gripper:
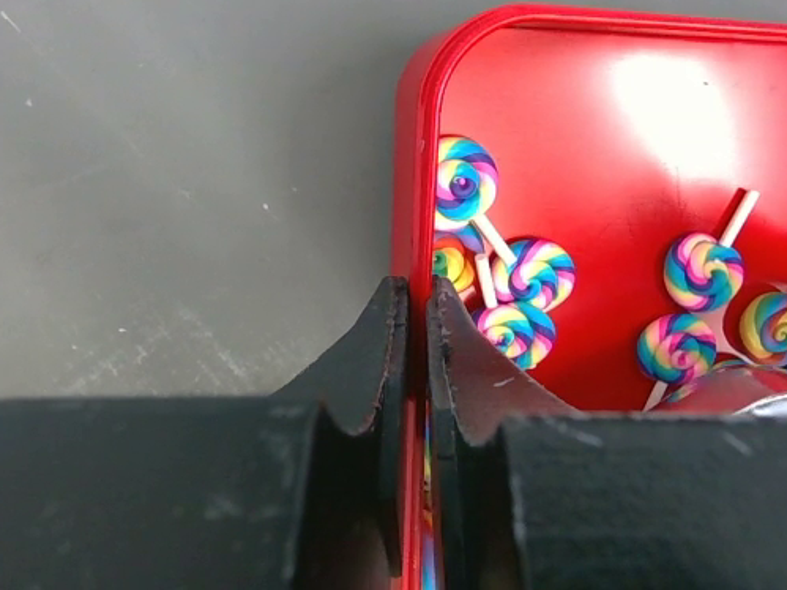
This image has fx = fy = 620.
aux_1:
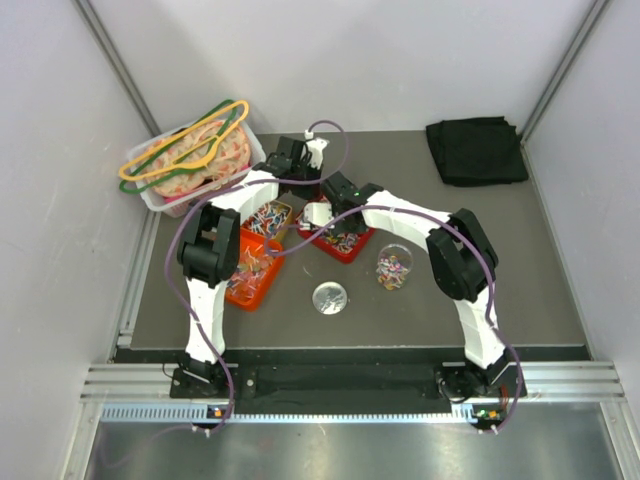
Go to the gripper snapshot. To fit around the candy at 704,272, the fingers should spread 2.5 centimeters.
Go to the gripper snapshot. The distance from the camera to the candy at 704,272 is 18.8 centimeters.
